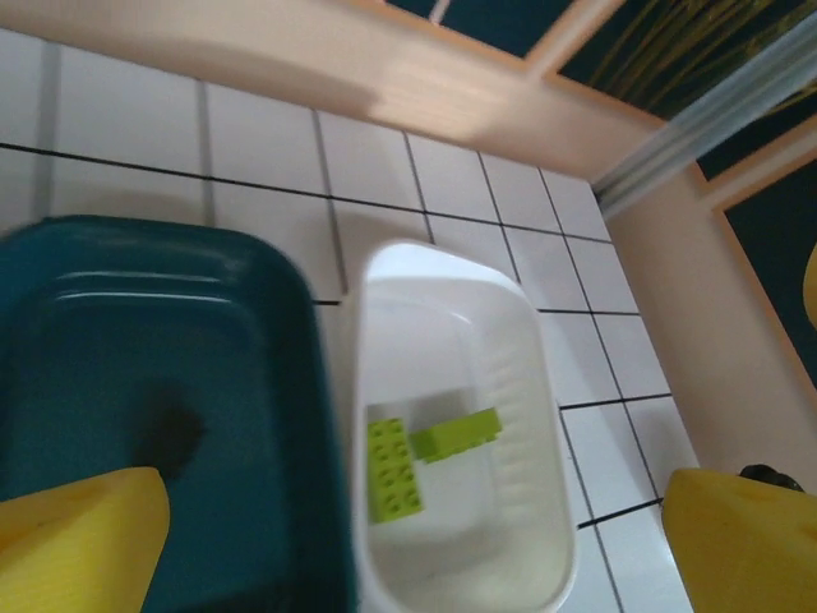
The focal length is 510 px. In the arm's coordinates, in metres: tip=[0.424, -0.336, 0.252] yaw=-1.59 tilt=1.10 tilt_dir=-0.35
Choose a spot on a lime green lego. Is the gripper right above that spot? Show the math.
Lime green lego: pixel (396, 498)
Spot straight below the gripper: (174, 567)
Error right in the image ≈ 0.121 m
Error up in the image ≈ 0.043 m
Image right, in the arm's axes = (cos(yaw), sin(yaw)) = (cos(-1.59), sin(-1.59)) = (-0.019, -1.000)
Image up, in the arm's axes = (-sin(yaw), cos(yaw)) = (1.000, -0.019)
Move = error right * image right + error up * image up = 0.121 * (-0.019, -1.000) + 0.043 * (1.000, -0.019) = (0.041, -0.122) m
Target = tip + move = (0.424, -0.336) + (0.041, -0.122) = (0.465, -0.458) m
Distance to move = sqrt(0.041^2 + (-0.122)^2) = 0.129 m
Lined up (within 0.02 m)? 0.129 >= 0.02, so no
